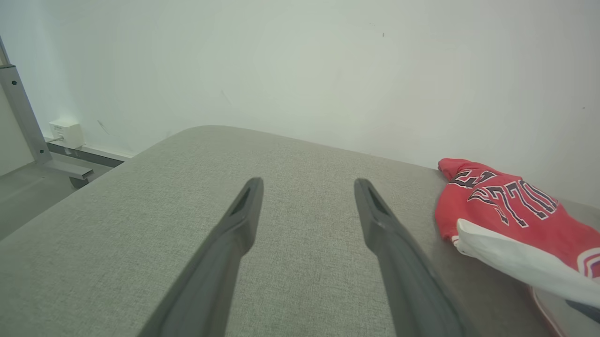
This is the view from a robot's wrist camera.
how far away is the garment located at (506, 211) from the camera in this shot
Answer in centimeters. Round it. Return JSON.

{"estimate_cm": 27}

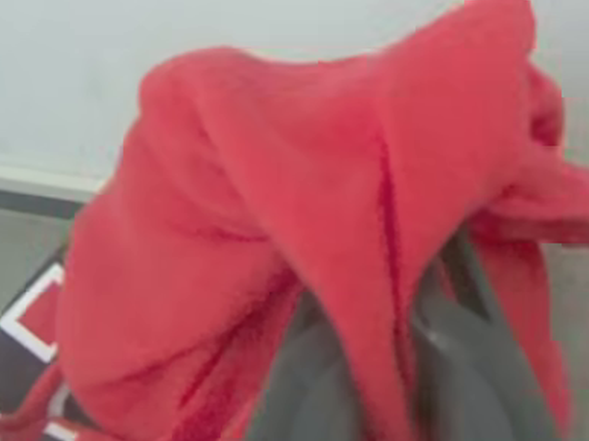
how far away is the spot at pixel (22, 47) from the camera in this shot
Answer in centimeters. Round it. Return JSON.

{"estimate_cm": 52}

